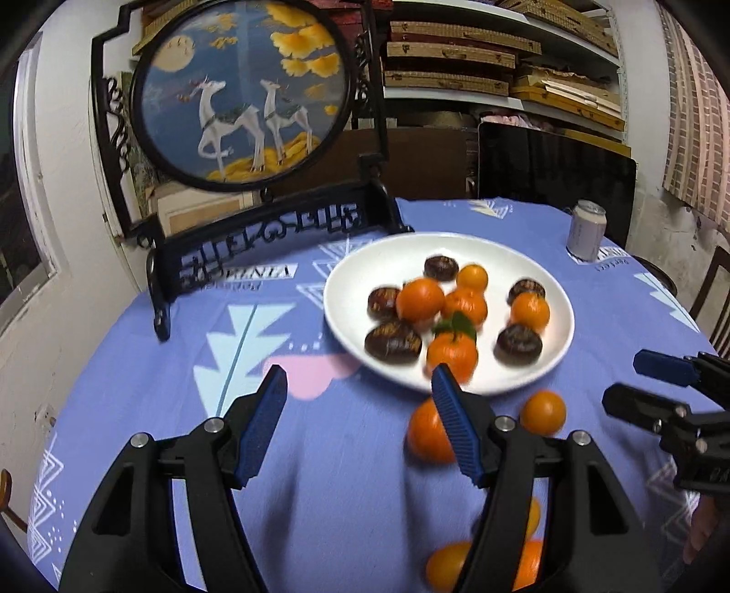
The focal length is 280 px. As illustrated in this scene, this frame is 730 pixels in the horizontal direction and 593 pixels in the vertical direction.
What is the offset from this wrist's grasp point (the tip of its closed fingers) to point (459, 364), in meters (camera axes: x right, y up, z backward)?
(0.071, -0.014, -0.060)

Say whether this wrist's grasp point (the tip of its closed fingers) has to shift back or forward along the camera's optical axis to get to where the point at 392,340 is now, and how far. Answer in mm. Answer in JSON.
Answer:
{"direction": "forward", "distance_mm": 89}

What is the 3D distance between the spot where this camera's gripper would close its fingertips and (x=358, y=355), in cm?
7.1

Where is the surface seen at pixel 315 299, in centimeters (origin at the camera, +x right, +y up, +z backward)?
(-5.3, -0.2, -32.2)

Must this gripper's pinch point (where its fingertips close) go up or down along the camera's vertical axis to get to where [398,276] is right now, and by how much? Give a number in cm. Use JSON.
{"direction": "up", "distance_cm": 6.0}

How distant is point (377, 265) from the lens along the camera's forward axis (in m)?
0.34

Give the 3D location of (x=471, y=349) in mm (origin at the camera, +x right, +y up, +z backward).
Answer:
(82, -39, -196)

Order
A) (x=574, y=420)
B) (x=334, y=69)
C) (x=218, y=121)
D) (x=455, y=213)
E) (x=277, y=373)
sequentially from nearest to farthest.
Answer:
(x=277, y=373) → (x=574, y=420) → (x=218, y=121) → (x=334, y=69) → (x=455, y=213)

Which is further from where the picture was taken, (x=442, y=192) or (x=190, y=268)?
(x=442, y=192)

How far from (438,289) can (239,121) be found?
31.1 cm

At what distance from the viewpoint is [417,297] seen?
0.753 ft

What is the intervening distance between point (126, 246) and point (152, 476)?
4.639ft

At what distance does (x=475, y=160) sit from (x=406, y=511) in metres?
1.18

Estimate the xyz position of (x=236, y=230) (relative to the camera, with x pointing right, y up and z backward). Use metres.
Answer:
(-0.170, 0.092, -0.346)

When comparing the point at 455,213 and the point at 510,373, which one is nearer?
the point at 510,373

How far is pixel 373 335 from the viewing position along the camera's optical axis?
226 millimetres

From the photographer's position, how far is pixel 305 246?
431 mm

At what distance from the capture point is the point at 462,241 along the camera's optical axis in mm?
357

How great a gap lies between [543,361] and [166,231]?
1434 millimetres

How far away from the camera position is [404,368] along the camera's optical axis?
8.56 inches

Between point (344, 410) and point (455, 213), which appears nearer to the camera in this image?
point (344, 410)

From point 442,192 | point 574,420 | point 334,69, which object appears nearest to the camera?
point 574,420

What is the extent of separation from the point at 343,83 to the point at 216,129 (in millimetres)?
186

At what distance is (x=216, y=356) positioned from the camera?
0.25 metres

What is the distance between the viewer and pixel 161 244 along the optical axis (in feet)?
0.96

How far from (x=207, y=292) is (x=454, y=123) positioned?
112.4 centimetres

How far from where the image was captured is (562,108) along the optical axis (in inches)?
30.25
